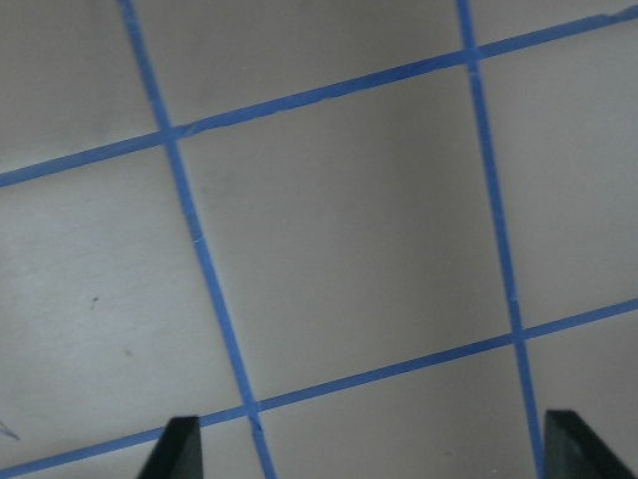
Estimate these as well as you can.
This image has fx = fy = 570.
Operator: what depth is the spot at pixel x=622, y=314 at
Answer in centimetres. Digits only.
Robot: 49.3
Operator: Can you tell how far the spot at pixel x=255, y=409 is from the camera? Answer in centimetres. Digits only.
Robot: 49.6
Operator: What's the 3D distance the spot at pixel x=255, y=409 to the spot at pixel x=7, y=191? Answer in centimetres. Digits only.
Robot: 26.7
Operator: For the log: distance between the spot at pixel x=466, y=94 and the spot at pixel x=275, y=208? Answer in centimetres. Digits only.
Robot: 17.4
